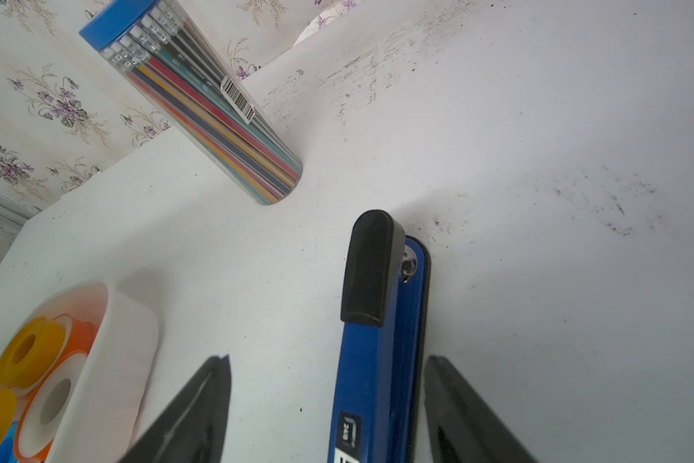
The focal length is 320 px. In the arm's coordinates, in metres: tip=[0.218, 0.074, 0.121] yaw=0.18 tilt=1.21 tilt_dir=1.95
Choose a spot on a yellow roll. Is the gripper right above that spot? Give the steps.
Yellow roll: at (29, 354)
Spot straight below the gripper: (425, 423)
Gap right in the image ~ -0.323 m
Gap up in the image ~ 0.056 m
Image right, in the arm's axes = (cos(yaw), sin(yaw)) = (cos(0.18), sin(0.18)) = (0.984, 0.179)
Image up, in the arm's axes = (-sin(yaw), cos(yaw)) = (-0.179, 0.984)
Move = gap right * image right + gap up * image up = -0.323 * (0.984, 0.179) + 0.056 * (-0.179, 0.984) = (-0.328, -0.003) m
Target = tip + move = (0.218, 0.074) + (-0.328, -0.003) = (-0.110, 0.071) m
Length of the move = sqrt((-0.328)**2 + (-0.003)**2) = 0.328 m
Lined up (within 0.02 m)? 0.328 >= 0.02, so no
